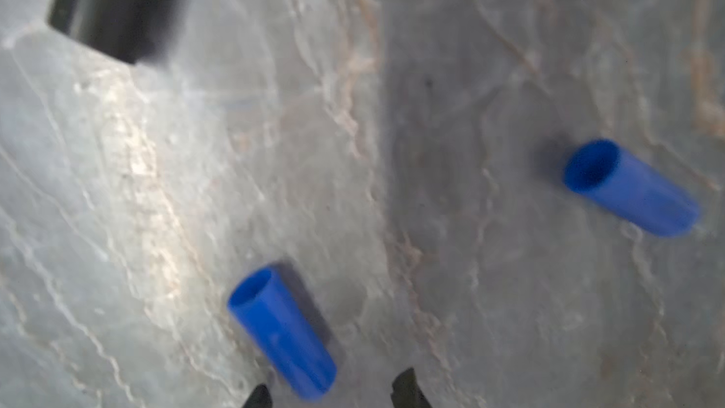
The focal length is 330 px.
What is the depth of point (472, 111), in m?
0.083
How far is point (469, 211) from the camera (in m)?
0.091
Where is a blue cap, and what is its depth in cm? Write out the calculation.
Pixel: (606, 174)
Edge pixels: (572, 155), (696, 222)
Apparent span = √((696 − 572)² + (222 − 155)²) = 141 px
Physical span ≈ 3.7 cm
Depth = focal length × physical span ÷ apparent span = 330 × 3.7 ÷ 141 = 8.7 cm
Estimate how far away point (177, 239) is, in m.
0.082
